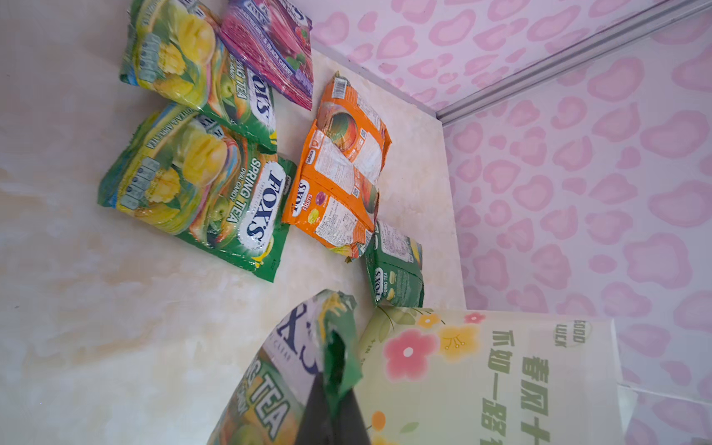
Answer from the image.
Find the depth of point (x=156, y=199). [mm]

217

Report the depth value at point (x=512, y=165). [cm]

67.6

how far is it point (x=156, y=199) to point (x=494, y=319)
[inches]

13.4

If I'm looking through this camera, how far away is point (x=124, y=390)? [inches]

7.9

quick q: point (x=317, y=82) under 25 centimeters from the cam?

No.

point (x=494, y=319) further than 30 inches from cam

No.

